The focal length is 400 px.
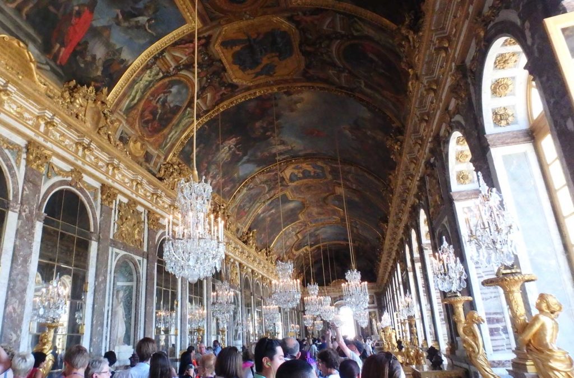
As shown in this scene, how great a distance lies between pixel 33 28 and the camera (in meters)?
7.98

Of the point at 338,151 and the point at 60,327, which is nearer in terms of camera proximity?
the point at 60,327

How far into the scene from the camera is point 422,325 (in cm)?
1580

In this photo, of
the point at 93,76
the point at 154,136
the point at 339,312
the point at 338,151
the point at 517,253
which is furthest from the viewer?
the point at 339,312

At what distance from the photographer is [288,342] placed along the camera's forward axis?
5.77m

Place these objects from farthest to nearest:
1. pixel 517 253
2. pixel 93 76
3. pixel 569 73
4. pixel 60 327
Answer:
pixel 93 76
pixel 60 327
pixel 517 253
pixel 569 73

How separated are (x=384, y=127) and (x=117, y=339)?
1037 centimetres

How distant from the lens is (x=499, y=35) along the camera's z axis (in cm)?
495

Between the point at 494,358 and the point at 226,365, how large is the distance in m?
5.71

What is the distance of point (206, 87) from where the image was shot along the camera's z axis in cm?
1273

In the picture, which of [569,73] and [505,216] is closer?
[569,73]

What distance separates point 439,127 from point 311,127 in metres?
8.60

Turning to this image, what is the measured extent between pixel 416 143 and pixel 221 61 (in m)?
6.17

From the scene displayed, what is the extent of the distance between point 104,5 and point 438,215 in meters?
8.91

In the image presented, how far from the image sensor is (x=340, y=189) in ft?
77.6

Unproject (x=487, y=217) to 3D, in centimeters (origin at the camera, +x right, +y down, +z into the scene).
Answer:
(220, 31, 435)

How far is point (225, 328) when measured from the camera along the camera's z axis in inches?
640

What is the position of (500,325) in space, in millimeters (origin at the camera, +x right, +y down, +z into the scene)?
(3825, 2447, 7098)

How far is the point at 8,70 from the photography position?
24.0 ft

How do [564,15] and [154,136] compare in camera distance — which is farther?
[154,136]

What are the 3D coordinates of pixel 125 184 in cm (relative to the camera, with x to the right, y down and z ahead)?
(-452, -13, 1110)

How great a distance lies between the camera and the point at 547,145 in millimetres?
5332

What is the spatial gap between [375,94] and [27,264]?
32.5 feet
